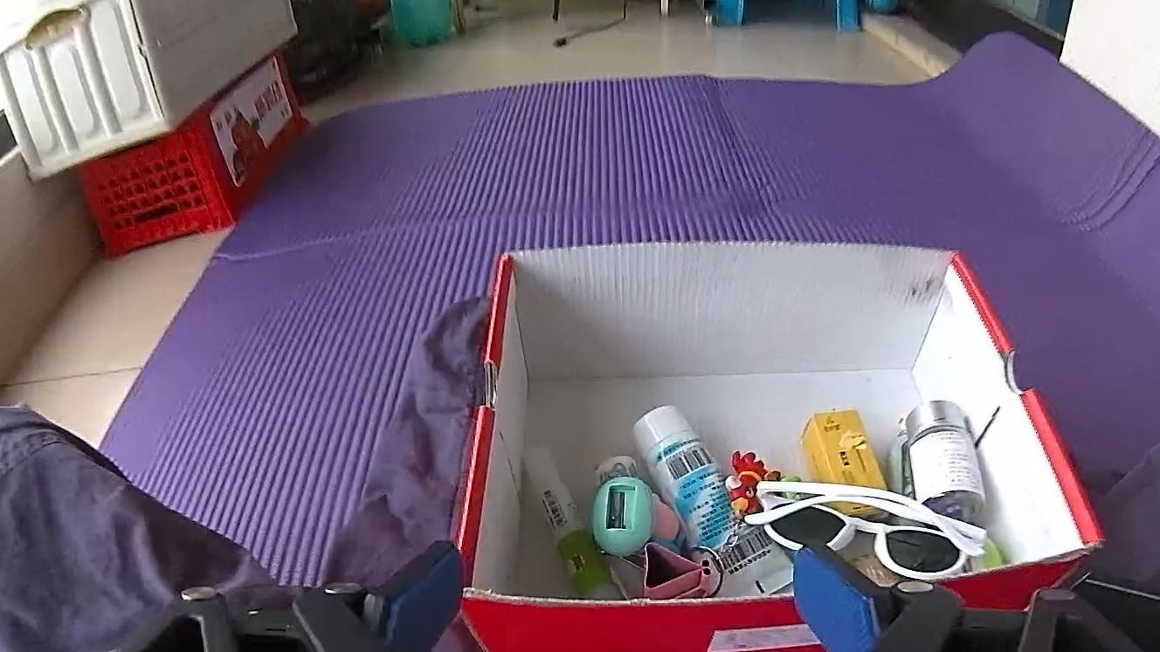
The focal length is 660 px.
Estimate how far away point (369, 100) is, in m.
0.966
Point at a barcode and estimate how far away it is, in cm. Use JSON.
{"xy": [687, 462], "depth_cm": 35.9}
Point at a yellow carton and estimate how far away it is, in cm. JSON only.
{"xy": [846, 456], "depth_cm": 35.7}
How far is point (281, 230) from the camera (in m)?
0.652
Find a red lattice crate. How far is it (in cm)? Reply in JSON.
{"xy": [165, 199], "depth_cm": 65.5}
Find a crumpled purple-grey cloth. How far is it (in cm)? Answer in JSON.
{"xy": [86, 539], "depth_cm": 23.4}
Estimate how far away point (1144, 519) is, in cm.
30.4
